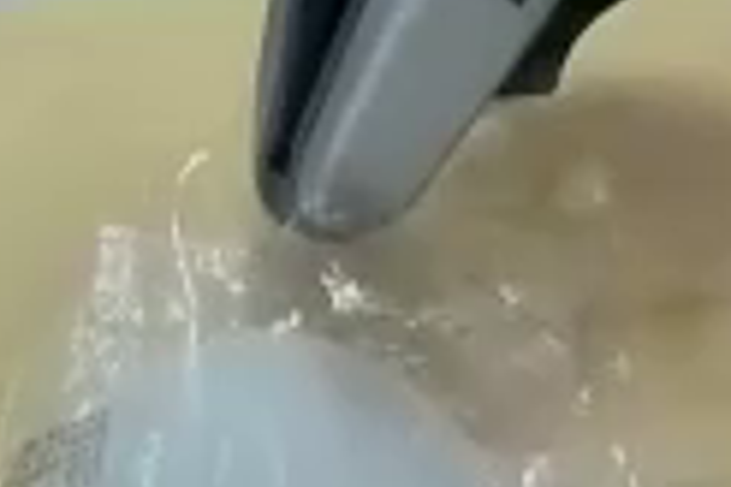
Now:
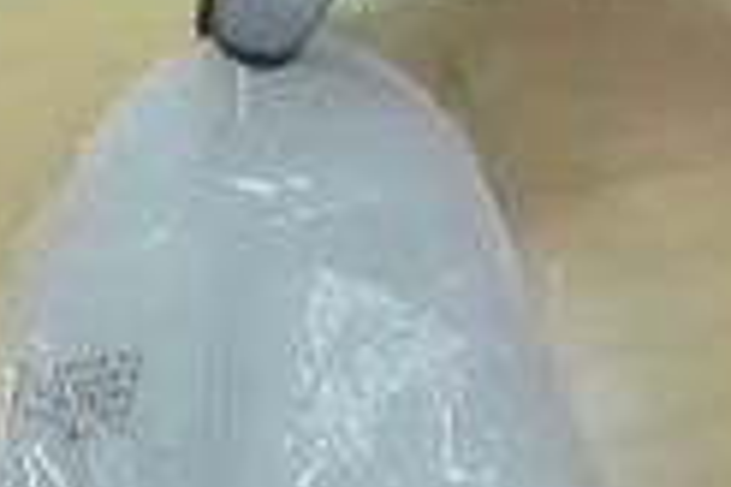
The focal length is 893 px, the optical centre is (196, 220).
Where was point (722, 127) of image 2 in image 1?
out of view
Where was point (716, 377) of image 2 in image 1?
out of view
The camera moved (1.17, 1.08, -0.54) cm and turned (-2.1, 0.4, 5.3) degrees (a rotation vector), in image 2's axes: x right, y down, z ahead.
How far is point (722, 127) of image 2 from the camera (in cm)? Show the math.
Same point in image 1: out of view, so can't triangulate
Depth by eye ≈ 20.7 cm
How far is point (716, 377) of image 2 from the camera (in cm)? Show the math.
Same point in image 1: out of view, so can't triangulate
Depth by eye ≈ 15.9 cm
